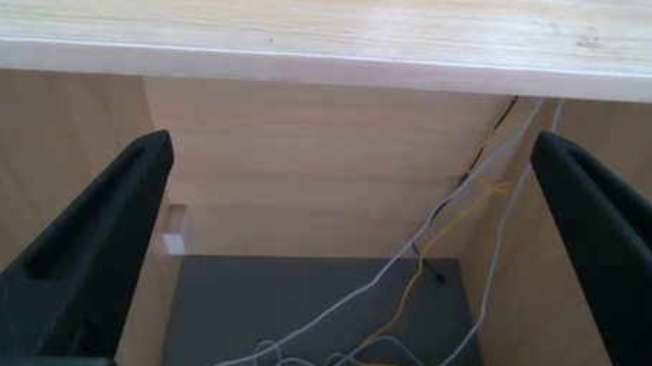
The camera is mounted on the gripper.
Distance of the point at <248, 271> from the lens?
1.173 meters
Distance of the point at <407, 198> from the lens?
1.071 meters
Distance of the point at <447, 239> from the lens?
1.188 meters
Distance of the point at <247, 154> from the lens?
0.941 meters
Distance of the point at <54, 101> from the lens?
0.486 meters
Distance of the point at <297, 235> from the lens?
1.163 meters
